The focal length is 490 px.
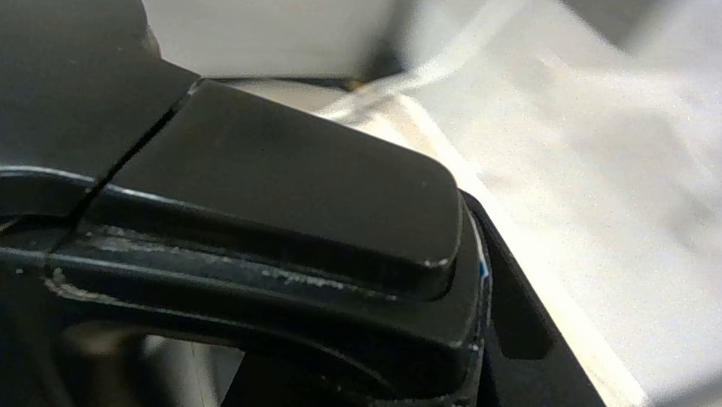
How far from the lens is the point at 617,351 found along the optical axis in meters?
0.511

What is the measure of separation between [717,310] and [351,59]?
1.622 ft

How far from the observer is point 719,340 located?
0.433m

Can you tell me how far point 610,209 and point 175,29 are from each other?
47.8cm

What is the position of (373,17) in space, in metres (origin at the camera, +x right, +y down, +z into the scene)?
(0.014, -0.233, 0.615)

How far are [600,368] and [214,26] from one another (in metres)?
0.546

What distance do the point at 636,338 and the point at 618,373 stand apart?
4.3 centimetres

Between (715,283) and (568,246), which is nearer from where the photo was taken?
(715,283)

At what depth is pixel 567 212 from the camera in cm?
53.2

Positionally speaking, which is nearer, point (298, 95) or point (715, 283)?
point (715, 283)

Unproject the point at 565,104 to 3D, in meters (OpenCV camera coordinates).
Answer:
(0.211, -0.102, 0.504)

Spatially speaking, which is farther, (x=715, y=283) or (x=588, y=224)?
(x=588, y=224)

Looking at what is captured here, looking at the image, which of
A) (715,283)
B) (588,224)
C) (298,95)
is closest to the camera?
(715,283)

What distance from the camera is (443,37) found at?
0.603 metres

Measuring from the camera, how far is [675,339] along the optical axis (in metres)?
0.464

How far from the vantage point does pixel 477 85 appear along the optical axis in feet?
1.918

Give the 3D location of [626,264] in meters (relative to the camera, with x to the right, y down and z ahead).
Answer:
(0.270, 0.062, 0.490)

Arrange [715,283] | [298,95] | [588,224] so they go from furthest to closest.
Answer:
[298,95]
[588,224]
[715,283]

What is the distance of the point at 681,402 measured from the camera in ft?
1.516

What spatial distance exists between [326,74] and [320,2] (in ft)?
0.355

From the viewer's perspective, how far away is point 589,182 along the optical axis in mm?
504

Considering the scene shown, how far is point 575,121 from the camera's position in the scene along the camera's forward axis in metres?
0.499
